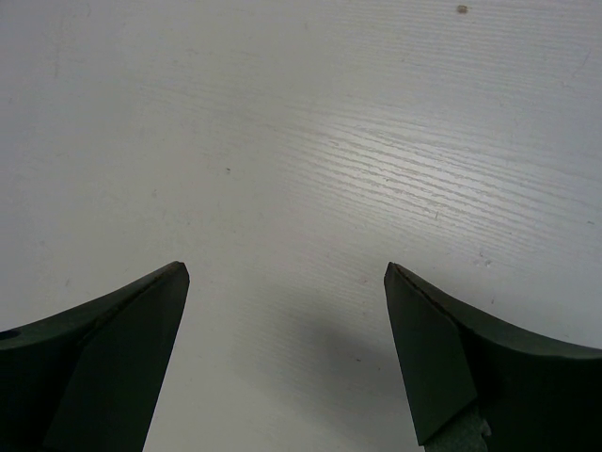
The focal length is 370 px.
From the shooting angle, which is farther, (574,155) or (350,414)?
(350,414)

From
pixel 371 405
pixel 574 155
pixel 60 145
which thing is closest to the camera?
pixel 574 155

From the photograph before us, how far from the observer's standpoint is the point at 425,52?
0.232m

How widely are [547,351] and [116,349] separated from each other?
3.77 inches

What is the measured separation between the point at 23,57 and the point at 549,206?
46.0 centimetres

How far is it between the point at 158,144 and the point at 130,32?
0.104 metres

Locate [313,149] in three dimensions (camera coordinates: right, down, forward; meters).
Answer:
(0.009, -0.057, 0.255)

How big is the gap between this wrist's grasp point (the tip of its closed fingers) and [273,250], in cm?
11.5

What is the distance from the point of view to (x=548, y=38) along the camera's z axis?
21.0 centimetres

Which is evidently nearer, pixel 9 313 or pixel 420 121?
pixel 420 121

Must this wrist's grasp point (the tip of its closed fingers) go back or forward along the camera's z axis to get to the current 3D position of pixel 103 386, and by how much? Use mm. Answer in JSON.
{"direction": "back", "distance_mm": 62}

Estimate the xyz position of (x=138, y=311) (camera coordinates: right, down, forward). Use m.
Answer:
(-0.047, 0.023, 0.105)

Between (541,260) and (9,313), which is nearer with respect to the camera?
(541,260)

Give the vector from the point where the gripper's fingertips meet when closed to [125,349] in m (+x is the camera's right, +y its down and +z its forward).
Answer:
(-0.041, 0.015, -0.051)

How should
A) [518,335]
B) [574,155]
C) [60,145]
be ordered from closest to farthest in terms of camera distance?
1. [518,335]
2. [574,155]
3. [60,145]

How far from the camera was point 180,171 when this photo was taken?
0.291 m

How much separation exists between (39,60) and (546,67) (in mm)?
417

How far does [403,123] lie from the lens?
23.6 centimetres

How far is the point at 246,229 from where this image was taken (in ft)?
0.889

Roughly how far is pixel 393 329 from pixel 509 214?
0.411ft

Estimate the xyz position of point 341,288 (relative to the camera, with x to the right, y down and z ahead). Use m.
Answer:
(0.027, 0.038, 0.247)

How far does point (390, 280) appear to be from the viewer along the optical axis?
0.146 meters

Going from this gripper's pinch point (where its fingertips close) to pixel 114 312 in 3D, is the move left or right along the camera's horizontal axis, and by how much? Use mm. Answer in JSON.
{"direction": "left", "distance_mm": 41}

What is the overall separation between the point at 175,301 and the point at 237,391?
164 mm

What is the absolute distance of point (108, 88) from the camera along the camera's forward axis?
1.038ft

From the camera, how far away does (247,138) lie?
0.272 m

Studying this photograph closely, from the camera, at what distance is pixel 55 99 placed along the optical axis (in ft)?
1.107
